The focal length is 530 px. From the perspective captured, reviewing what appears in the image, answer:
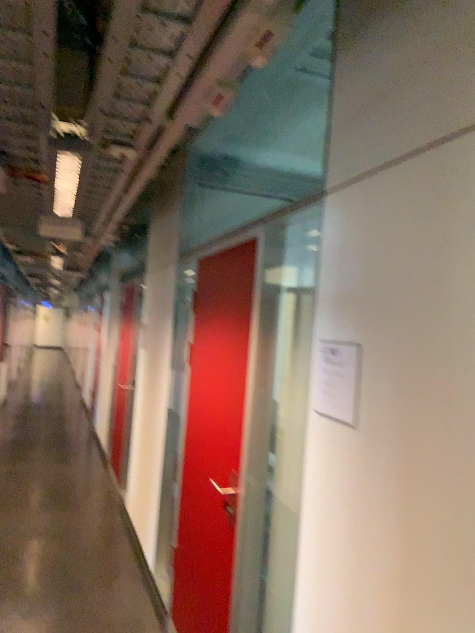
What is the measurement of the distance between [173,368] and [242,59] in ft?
9.53

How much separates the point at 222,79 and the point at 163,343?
3076 millimetres

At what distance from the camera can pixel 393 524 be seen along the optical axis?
1.19m

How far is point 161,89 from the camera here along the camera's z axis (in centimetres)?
134

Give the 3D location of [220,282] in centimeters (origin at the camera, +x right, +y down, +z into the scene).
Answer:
(-8, -14, 268)

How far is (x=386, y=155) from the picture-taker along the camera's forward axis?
4.45 ft

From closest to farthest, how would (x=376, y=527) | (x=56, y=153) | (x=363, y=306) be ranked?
(x=376, y=527) < (x=363, y=306) < (x=56, y=153)

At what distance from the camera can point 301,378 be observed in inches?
78.3

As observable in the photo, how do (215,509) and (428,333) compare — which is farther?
(215,509)

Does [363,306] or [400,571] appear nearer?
[400,571]

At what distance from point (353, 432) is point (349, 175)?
74cm

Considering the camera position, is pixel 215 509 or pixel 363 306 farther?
pixel 215 509

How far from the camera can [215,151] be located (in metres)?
3.70

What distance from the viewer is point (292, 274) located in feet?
6.64

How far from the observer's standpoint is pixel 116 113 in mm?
1488

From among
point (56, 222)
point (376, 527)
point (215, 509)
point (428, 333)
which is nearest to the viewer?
point (428, 333)

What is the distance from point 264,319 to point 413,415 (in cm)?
104

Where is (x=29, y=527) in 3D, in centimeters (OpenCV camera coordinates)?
(-168, 176, 426)

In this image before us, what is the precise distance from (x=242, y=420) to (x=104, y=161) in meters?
1.16

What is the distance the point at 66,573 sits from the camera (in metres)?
3.57

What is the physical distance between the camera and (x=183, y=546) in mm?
3078

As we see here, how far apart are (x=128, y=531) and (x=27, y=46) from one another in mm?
4073

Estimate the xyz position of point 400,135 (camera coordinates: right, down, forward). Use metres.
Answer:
(0.41, -0.43, 1.30)
